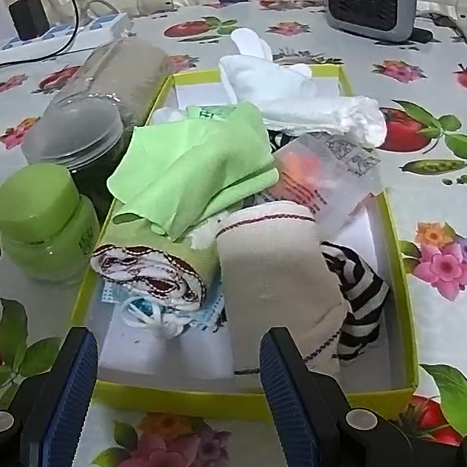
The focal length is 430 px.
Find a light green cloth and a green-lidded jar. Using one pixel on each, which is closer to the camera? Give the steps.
Light green cloth: at (183, 171), depth ≈ 17.2 cm
Green-lidded jar: at (48, 227), depth ≈ 22.0 cm
Compare the depths: 17.2 < 22.0
Closer: light green cloth
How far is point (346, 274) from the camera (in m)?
0.182
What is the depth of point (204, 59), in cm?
45.1
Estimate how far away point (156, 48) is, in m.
0.358
